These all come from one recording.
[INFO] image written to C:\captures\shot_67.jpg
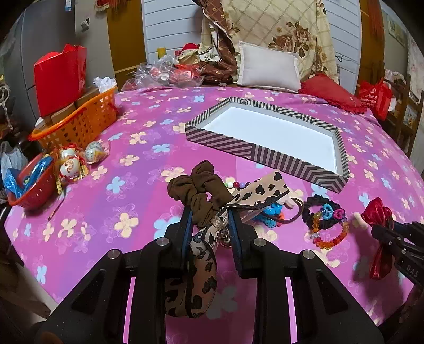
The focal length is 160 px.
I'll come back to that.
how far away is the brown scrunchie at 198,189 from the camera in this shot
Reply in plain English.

From the look of it, the brown scrunchie at 198,189 is 13.2 cm from the camera.

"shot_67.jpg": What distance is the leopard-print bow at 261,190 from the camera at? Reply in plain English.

Relative to the camera, the leopard-print bow at 261,190 sits at a depth of 12.4 cm.

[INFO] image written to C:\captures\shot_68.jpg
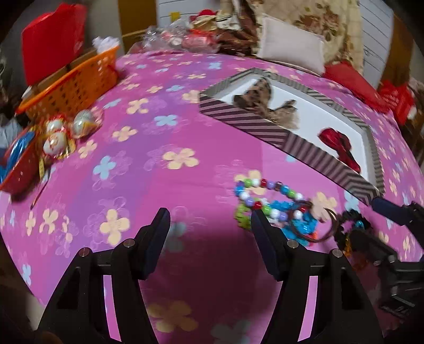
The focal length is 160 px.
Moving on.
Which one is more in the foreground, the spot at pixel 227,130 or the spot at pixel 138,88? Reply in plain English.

Of the two, the spot at pixel 227,130 and the spot at pixel 138,88, the one nearest the camera is the spot at pixel 227,130.

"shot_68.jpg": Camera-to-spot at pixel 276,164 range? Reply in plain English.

Looking through the camera, the spot at pixel 276,164 is about 20.0 cm away.

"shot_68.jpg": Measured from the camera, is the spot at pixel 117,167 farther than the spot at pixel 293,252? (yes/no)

Yes.

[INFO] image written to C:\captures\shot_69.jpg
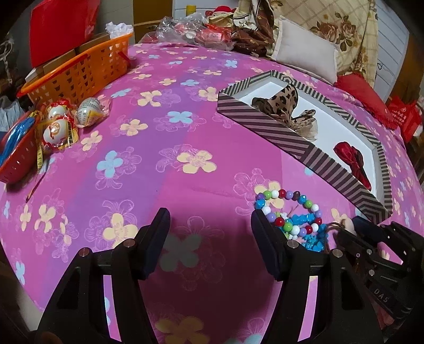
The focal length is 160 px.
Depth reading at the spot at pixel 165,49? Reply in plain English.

The z-distance from the camera to the spot at pixel 165,49 is 48.4 cm.

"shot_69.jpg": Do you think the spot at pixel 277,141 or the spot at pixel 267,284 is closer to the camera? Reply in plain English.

When the spot at pixel 277,141 and the spot at pixel 267,284 are compared by distance to the camera, the closer is the spot at pixel 267,284.

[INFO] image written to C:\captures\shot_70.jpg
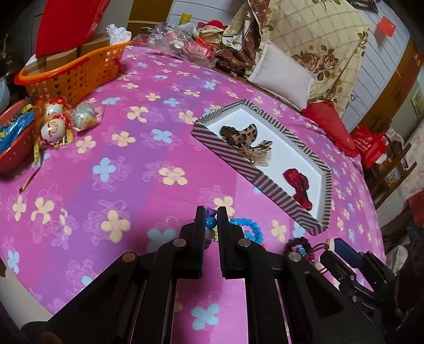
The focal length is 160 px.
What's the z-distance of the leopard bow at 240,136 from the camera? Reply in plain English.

From the look of it, the leopard bow at 240,136 is 25.6 cm from the camera.

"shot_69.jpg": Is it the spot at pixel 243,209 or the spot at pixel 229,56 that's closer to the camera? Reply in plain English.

Comparing the spot at pixel 243,209 and the spot at pixel 229,56, the smaller distance from the camera belongs to the spot at pixel 243,209.

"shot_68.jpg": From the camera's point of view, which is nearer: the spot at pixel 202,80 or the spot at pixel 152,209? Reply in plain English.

In the depth comparison of the spot at pixel 202,80 and the spot at pixel 152,209, the closer one is the spot at pixel 152,209.

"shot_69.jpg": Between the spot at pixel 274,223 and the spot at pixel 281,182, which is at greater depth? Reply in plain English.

Ranking the spot at pixel 274,223 and the spot at pixel 281,182 by depth, the farther comes out as the spot at pixel 281,182.

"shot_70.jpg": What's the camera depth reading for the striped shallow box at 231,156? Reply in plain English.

The striped shallow box at 231,156 lies at roughly 28.4 cm from the camera.

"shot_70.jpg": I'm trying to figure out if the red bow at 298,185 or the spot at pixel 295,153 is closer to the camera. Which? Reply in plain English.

In the comparison between the red bow at 298,185 and the spot at pixel 295,153, the closer to the camera is the red bow at 298,185.

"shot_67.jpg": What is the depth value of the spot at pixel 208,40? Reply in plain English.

The distance from the camera to the spot at pixel 208,40 is 80.8 cm.

